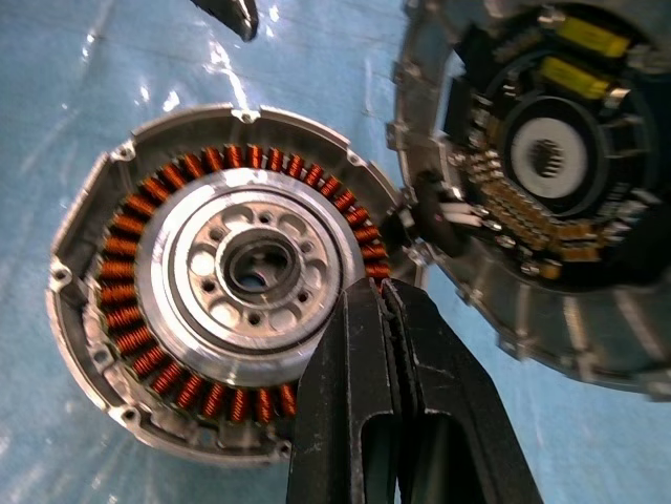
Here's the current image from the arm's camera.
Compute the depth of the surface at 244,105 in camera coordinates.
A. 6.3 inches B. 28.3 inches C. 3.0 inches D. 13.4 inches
A
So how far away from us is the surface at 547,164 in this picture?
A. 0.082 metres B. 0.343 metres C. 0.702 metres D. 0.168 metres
A
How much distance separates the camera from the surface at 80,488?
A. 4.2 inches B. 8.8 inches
A
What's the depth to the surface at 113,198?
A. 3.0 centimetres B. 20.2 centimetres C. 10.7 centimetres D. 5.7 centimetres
C
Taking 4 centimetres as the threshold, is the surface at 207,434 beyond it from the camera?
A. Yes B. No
A
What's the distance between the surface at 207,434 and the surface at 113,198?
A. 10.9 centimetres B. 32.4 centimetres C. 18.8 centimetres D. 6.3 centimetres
D
